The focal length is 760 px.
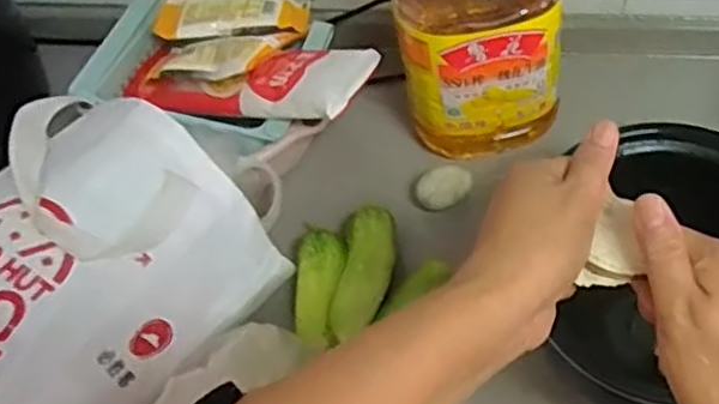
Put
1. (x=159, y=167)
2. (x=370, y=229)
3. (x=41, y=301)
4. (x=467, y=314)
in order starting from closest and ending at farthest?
(x=467, y=314) → (x=41, y=301) → (x=159, y=167) → (x=370, y=229)

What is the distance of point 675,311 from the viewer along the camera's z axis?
0.338m

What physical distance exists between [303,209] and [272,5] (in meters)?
0.212

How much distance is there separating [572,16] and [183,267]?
46.8cm

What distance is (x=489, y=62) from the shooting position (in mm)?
663

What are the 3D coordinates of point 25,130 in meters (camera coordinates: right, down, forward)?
(-0.237, -0.056, 0.612)

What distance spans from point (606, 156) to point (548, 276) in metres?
0.083

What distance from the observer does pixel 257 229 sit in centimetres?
68.6

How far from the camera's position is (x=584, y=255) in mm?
375

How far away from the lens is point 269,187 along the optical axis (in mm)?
743

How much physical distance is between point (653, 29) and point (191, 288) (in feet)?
1.790

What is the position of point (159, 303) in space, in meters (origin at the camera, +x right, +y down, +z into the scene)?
(-0.147, 0.075, 0.636)

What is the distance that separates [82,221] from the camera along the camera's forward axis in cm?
60.5

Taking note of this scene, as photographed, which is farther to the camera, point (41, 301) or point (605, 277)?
point (41, 301)

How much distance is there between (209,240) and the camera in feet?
2.144

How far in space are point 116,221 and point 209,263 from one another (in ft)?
0.265

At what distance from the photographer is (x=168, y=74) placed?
0.779 metres

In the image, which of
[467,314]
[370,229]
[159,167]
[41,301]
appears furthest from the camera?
[370,229]

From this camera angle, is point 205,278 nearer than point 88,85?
Yes

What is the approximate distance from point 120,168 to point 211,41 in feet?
0.664

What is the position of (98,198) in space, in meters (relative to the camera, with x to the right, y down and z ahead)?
(-0.189, -0.006, 0.621)

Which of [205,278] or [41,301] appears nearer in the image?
[41,301]

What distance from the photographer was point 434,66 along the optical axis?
0.667 m
